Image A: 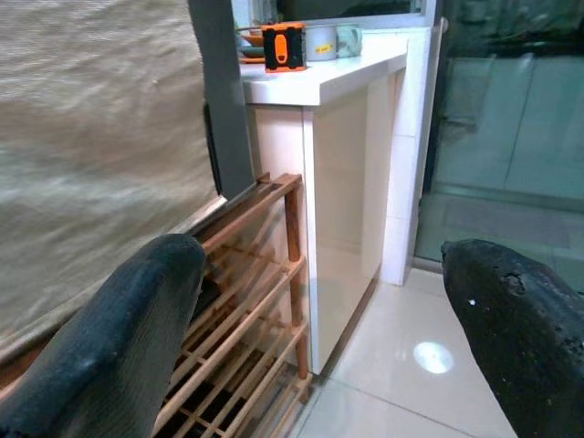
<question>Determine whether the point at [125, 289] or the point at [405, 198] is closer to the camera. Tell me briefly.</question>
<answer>That would be the point at [125, 289].</answer>
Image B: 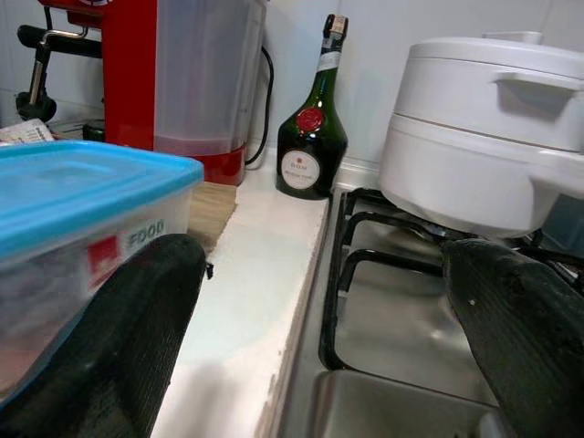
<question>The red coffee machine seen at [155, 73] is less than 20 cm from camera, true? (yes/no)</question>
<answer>no</answer>
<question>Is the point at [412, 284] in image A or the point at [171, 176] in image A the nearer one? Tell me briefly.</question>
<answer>The point at [171, 176] in image A is closer.</answer>
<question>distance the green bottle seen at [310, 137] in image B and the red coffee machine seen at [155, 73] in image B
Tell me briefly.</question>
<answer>Straight line: 19.8 cm.</answer>
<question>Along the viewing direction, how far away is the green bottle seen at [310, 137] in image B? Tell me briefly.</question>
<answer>Around 48.0 cm.</answer>
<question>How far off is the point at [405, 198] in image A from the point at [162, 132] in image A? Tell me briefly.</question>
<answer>roughly 85.8 cm</answer>
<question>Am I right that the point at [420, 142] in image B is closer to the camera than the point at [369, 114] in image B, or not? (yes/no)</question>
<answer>yes</answer>
